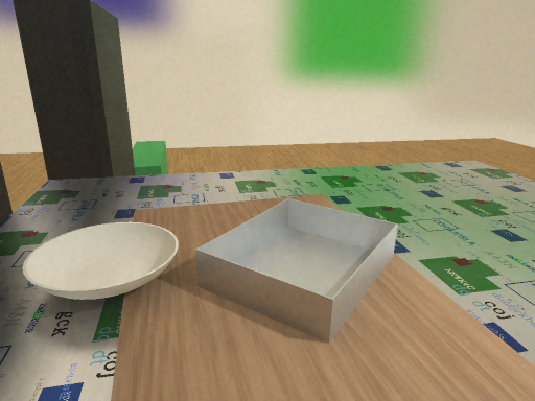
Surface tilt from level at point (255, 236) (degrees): 90
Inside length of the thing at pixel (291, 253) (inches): 7.8
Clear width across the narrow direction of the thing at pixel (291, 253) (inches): 6.3
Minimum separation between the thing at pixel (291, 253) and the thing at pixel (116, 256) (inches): 1.1
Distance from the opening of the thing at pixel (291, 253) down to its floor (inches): 1.8
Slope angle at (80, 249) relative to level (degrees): 39
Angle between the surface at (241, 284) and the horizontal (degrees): 90
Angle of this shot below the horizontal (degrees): 20
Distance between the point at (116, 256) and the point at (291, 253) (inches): 8.9
